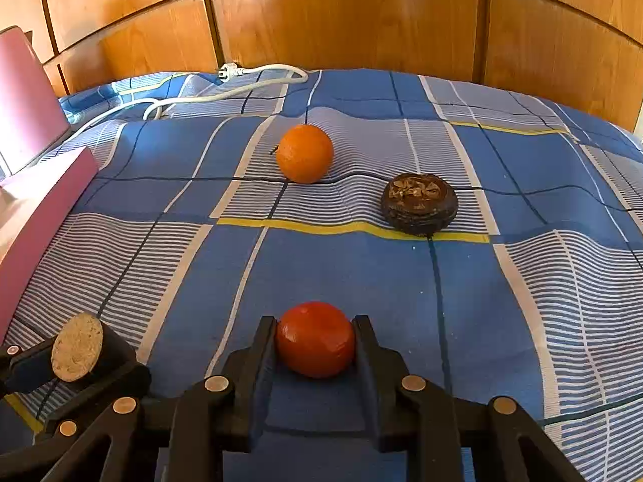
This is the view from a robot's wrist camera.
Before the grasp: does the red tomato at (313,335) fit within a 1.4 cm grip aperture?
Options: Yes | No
No

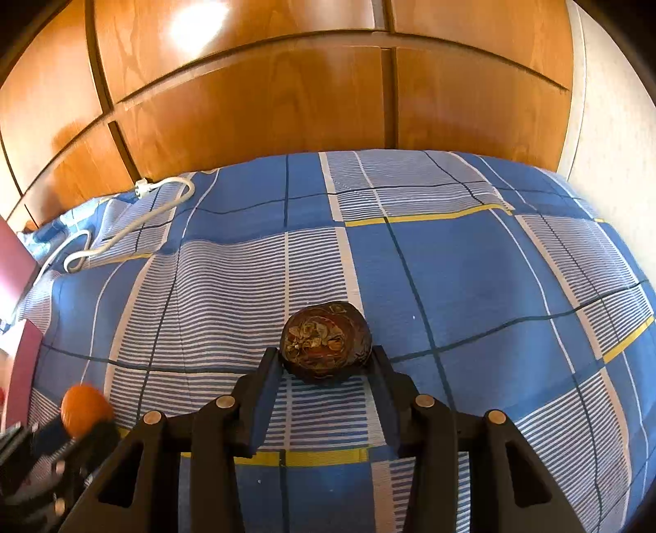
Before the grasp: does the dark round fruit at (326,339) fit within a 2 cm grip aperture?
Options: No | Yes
No

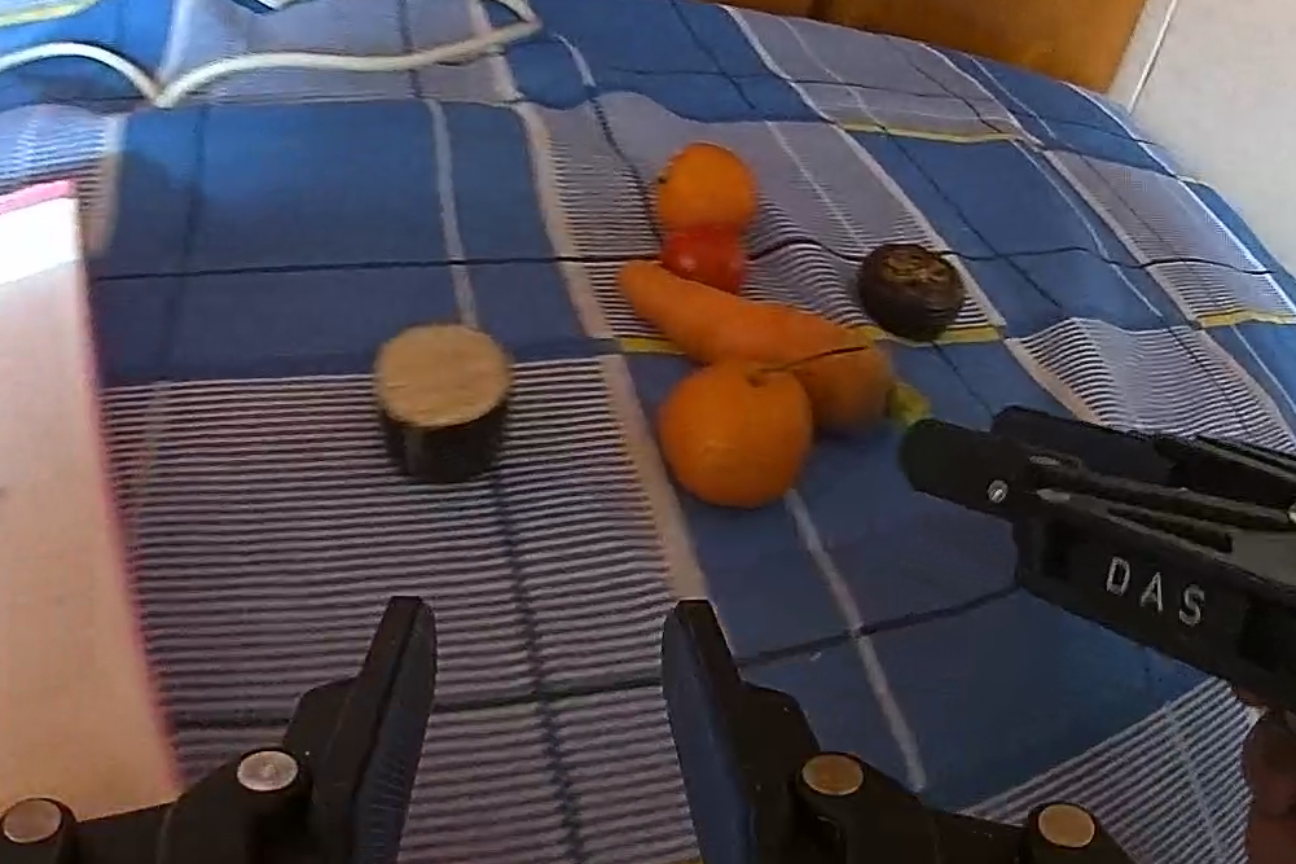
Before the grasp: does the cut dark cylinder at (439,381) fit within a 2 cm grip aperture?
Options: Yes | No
No

